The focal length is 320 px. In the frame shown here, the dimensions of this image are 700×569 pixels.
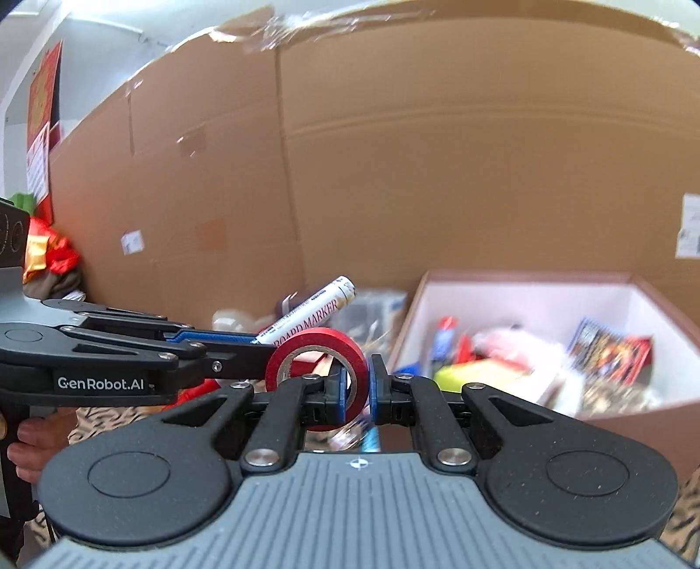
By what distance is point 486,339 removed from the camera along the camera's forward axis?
13.08 inches

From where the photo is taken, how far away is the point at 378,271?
451mm

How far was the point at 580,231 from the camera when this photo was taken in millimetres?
347

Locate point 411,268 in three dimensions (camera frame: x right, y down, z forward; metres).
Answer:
(0.070, -0.021, 0.435)

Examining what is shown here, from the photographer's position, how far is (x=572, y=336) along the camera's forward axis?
38.8 cm

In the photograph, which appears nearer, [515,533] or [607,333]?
[515,533]

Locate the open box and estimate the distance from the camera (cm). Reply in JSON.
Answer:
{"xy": [516, 280], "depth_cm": 39.2}

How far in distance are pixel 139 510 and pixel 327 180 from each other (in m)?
0.431

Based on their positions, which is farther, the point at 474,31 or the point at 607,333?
the point at 474,31

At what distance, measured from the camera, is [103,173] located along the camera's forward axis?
21.37 inches

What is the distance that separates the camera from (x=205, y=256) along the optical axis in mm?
531

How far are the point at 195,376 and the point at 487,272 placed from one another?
14.73 inches

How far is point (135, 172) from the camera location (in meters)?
0.514

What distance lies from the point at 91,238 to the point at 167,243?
33.6 cm

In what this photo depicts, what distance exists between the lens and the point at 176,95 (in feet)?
1.440

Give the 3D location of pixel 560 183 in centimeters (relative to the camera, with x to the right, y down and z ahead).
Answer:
(24.7, -12.3, 33.5)

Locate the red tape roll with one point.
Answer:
(315, 356)

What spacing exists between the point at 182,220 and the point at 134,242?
0.570 ft

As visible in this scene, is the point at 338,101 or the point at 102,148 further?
the point at 102,148
